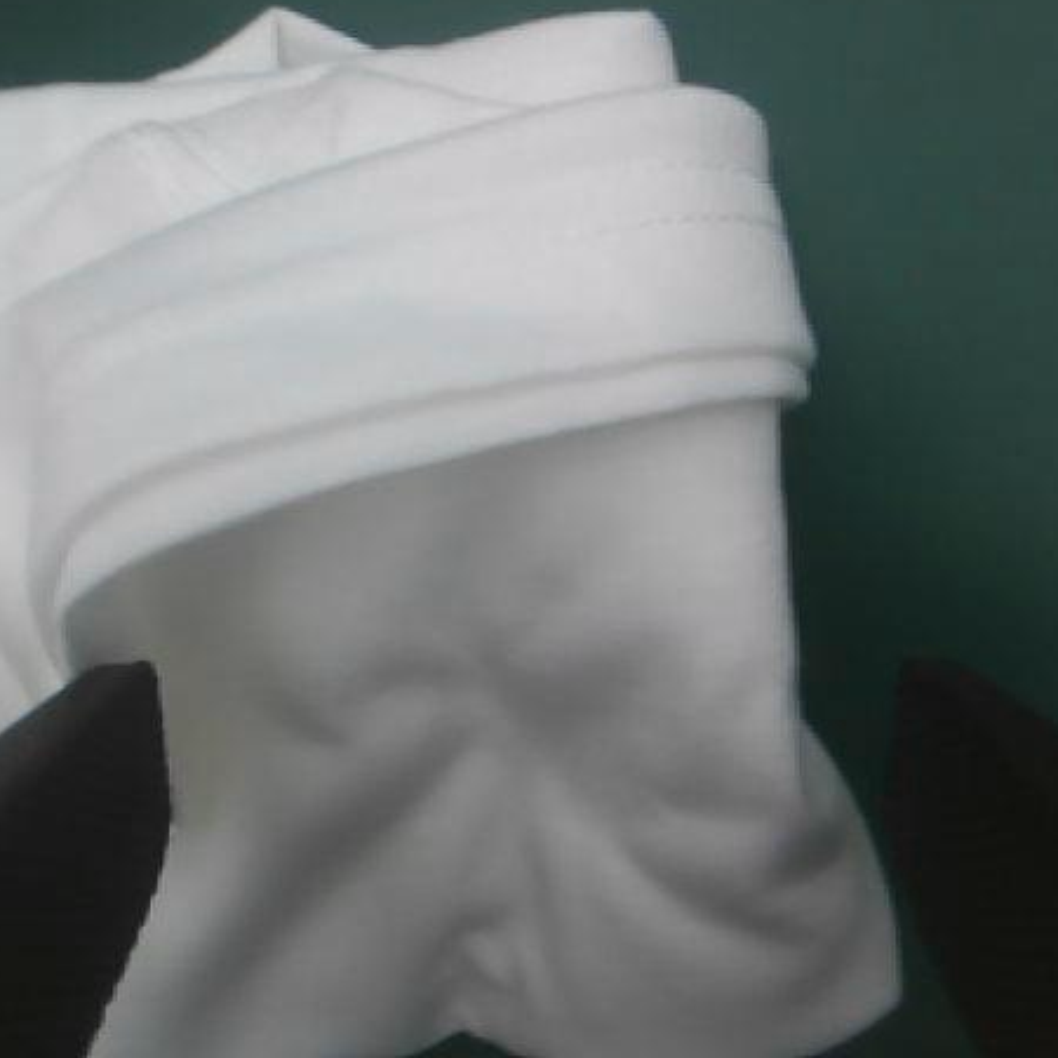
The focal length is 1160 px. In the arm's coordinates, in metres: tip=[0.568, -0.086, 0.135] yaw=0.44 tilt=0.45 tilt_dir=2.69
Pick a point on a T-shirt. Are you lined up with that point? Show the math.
T-shirt: pixel (440, 424)
Where the gripper would land: (564, 698)
Offset right in the image ≈ -0.013 m
Offset up in the image ≈ 0.034 m
Image right, in the arm's axes = (cos(yaw), sin(yaw)) = (cos(0.44), sin(0.44)) = (0.905, 0.426)
Image up, in the arm's axes = (-sin(yaw), cos(yaw)) = (-0.426, 0.905)
Move = offset right * image right + offset up * image up = -0.013 * (0.905, 0.426) + 0.034 * (-0.426, 0.905) = (-0.026, 0.025) m
Target = tip + move = (0.568, -0.086) + (-0.026, 0.025) = (0.542, -0.061) m
Length of the move = sqrt((-0.026)^2 + 0.025^2) = 0.036 m
Lined up (within 0.02 m)? 0.036 >= 0.02, so no
